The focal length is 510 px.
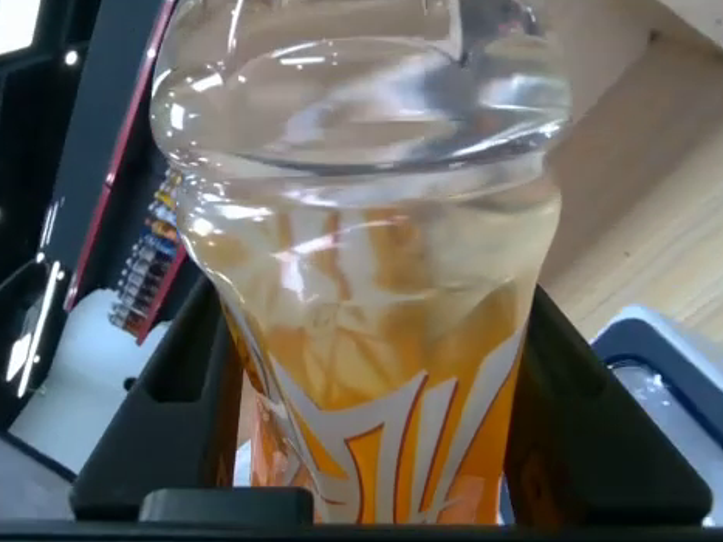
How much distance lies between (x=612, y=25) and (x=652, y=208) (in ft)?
0.51

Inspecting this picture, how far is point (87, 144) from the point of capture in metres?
2.00

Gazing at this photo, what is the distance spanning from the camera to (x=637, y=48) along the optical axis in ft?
1.26

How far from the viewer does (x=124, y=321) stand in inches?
88.57

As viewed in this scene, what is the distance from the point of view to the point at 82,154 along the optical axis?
6.616ft

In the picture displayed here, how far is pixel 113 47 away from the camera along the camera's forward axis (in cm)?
185.0

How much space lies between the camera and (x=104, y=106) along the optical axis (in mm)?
1929

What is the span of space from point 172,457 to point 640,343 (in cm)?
16.0

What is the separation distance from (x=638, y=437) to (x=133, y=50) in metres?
2.16

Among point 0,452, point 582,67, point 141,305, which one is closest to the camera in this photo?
point 582,67

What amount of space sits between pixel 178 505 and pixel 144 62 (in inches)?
84.33

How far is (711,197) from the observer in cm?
27.5

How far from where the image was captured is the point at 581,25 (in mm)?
376

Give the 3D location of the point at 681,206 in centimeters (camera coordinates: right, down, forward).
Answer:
(17.5, -3.5, 28.9)

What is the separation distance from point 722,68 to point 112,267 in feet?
7.68

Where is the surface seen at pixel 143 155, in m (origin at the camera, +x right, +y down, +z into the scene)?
(-0.871, -0.459, 1.945)

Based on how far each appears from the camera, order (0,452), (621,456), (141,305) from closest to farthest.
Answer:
(621,456) → (0,452) → (141,305)

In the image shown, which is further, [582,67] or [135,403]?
[582,67]

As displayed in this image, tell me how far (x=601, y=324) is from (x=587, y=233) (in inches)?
2.98

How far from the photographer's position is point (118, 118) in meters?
1.94

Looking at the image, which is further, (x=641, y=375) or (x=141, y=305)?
(x=141, y=305)

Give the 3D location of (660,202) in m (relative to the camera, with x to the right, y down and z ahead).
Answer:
(0.173, -0.040, 0.306)

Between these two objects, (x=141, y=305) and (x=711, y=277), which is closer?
(x=711, y=277)
